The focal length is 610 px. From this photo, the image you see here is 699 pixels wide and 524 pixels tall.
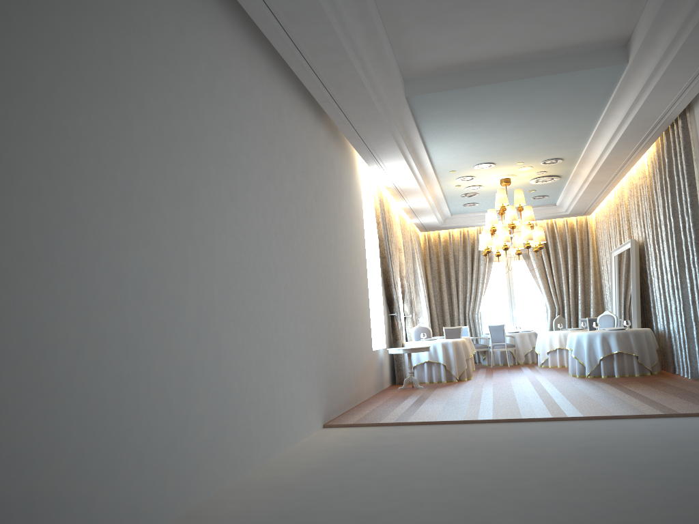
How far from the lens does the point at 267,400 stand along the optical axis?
5.73 metres

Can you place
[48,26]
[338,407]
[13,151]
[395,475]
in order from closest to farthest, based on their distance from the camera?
[13,151] → [48,26] → [395,475] → [338,407]

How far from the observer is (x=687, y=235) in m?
9.70

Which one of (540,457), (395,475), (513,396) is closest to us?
(395,475)

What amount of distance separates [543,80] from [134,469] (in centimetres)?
706

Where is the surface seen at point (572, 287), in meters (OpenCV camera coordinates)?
(6.42, 0.74, 17.45)

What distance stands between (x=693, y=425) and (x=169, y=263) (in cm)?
527

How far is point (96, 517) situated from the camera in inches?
127

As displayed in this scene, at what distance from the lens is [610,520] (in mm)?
3369

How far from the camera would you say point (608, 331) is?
11193 mm

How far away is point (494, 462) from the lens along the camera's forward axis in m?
4.98

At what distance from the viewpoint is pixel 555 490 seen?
402 centimetres

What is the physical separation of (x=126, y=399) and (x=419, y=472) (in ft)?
7.84

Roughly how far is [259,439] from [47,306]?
9.53ft

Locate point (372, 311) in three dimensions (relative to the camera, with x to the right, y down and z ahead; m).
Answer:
(0.47, 1.01, 12.33)

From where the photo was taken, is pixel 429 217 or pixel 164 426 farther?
pixel 429 217

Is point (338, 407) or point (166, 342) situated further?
point (338, 407)

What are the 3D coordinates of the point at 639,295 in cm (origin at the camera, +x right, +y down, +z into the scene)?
(581, 68, 1211)

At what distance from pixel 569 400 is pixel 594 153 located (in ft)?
18.1

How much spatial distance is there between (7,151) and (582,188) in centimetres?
1338

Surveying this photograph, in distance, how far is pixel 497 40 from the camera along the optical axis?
747 centimetres

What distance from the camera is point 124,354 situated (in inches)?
142

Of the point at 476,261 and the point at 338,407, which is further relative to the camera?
the point at 476,261
